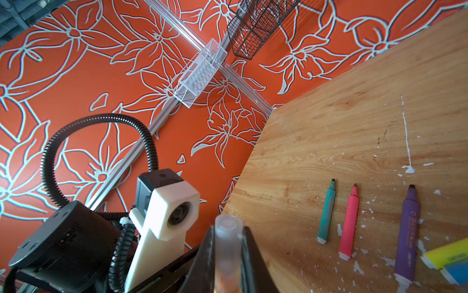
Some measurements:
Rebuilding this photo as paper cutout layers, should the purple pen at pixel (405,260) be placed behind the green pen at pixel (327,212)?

No

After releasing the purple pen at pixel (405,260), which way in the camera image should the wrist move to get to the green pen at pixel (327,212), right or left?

Left

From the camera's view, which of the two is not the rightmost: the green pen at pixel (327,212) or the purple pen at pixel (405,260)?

The green pen

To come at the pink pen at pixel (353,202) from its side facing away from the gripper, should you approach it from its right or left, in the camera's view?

Right

